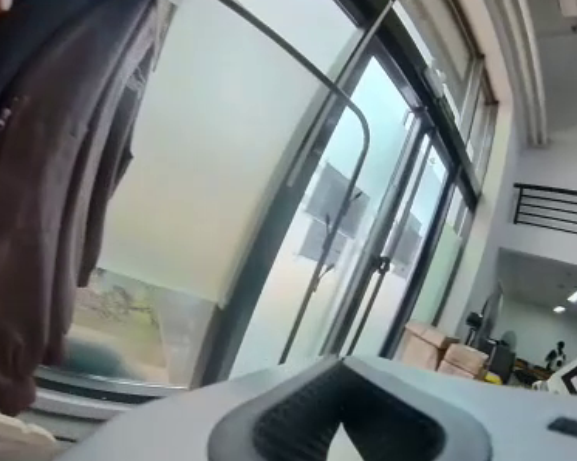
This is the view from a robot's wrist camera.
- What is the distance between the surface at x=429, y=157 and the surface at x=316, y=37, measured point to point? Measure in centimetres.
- 127.6 cm.
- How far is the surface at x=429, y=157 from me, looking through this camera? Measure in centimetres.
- 168.6 cm.
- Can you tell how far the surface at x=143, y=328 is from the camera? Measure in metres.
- 0.930 m.
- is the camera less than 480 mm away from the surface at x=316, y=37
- No.
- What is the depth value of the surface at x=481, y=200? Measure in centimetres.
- 246.7 cm.
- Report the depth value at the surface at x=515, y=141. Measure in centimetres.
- 268.9 cm.
